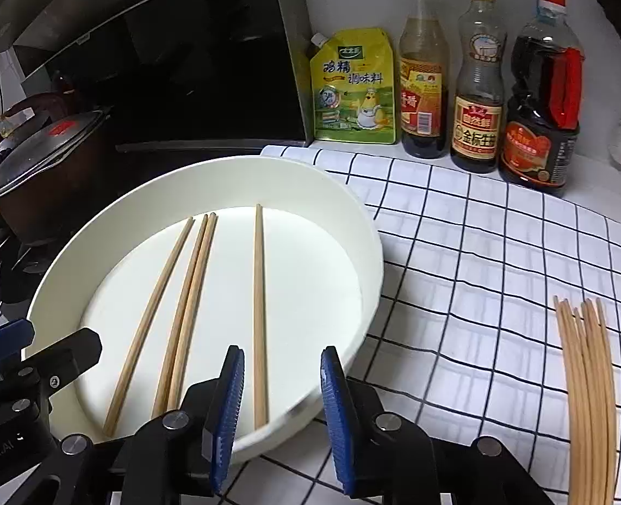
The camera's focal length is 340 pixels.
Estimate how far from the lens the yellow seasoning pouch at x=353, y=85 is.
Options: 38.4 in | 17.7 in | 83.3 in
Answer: 17.7 in
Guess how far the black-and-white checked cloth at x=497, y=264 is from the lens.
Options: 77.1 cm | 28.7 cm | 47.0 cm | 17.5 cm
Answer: 28.7 cm
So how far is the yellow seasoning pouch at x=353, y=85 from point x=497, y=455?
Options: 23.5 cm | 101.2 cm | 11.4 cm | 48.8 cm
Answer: 48.8 cm
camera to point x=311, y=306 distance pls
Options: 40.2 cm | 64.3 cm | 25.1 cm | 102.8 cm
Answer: 25.1 cm
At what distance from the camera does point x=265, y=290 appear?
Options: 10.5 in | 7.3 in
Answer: 10.5 in
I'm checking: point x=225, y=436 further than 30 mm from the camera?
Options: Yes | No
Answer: Yes
